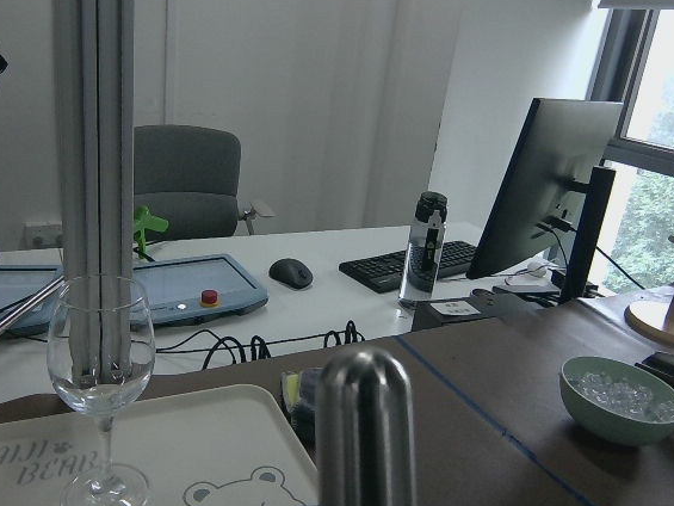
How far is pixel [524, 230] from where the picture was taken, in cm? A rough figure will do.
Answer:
Looks like 103 centimeters.
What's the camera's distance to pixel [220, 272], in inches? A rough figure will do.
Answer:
Roughly 45 inches.
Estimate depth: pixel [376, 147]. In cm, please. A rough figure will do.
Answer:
Estimated at 262 centimeters.
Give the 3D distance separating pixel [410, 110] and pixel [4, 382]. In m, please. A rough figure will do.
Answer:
2.01 meters
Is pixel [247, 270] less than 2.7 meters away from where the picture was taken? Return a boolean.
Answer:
True
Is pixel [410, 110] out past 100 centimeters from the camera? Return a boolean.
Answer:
True
